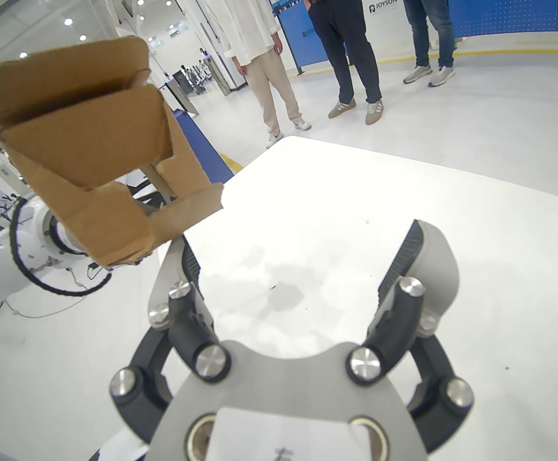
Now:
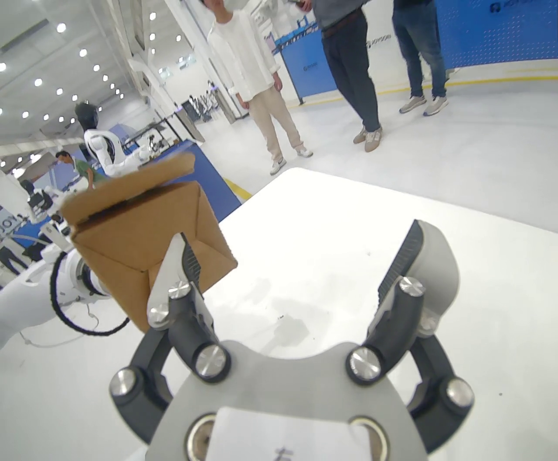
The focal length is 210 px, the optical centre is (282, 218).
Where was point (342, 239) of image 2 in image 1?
[341, 204]
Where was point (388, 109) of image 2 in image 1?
[391, 80]
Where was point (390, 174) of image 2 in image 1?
[392, 148]
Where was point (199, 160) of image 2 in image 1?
[191, 131]
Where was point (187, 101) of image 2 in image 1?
[179, 72]
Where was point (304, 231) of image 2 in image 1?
[300, 198]
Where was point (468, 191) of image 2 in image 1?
[471, 165]
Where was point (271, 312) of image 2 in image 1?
[265, 276]
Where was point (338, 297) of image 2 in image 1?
[335, 263]
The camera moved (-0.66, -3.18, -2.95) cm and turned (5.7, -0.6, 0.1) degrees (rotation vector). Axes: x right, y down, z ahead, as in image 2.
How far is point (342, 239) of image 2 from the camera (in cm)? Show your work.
In image 1: (341, 204)
Lens distortion: small
Corrected for the turn = (341, 204) rotated by (-5.7, 0.6, -0.1) degrees = (343, 225)
Disparity in y = 225 - 239 = -14 px
Pixels from centre = 225 - 218 = 7 px
Depth = (focal length * move down - pixels from centre * move ahead) / disparity = (210 * (-3.18) - 7 * (-2.95)) / (-14) = (-667.8 - (-20.65)) / (-14) = -647.15 / (-14) = 46.2 cm
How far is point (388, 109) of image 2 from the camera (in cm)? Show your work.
In image 1: (391, 80)
Lens distortion: small
Corrected for the turn = (391, 80) rotated by (-5.7, 0.6, -0.1) degrees = (387, 107)
Disparity in y = 107 - 109 = -2 px, too small to triangulate
Estimated depth: about 251.2 cm
